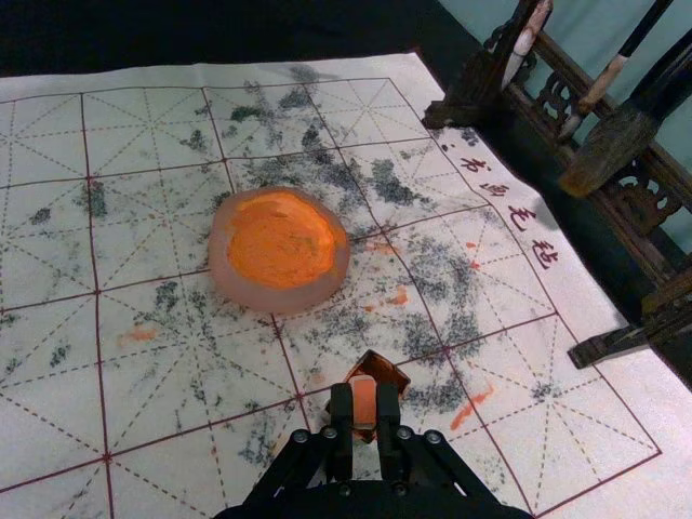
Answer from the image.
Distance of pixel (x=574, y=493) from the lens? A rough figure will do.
9 in
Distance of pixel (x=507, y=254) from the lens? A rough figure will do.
13 in
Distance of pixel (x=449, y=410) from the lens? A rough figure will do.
10 in
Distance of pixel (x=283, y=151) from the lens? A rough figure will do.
14 in
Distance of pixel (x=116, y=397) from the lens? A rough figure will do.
9 in
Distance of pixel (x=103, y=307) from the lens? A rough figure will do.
10 in
